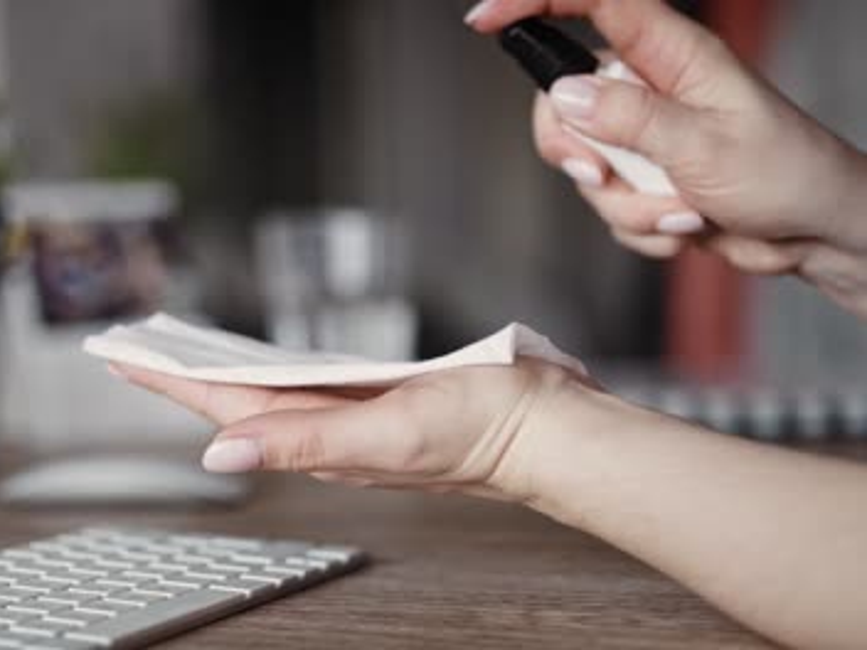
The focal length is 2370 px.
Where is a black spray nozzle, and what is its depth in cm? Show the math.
Position in the image: (545, 52)
Opposite edges: (503, 33), (592, 72)
Apparent size = sqrt((592 - 503)**2 + (72 - 33)**2) = 97 px
True size ~ 3.8 cm
Distance = focal length * true size / apparent size = 2370 * 3.8 / 97 = 92.8 cm
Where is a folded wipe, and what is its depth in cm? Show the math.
Position in the image: (296, 365)
Opposite edges: (84, 345), (582, 365)
Apparent size = sqrt((582 - 84)**2 + (365 - 345)**2) = 498 px
True size ~ 17.1 cm
Distance = focal length * true size / apparent size = 2370 * 17.1 / 498 = 81.4 cm
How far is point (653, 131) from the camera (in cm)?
87.4
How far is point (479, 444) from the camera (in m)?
0.748
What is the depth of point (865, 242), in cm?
98.0
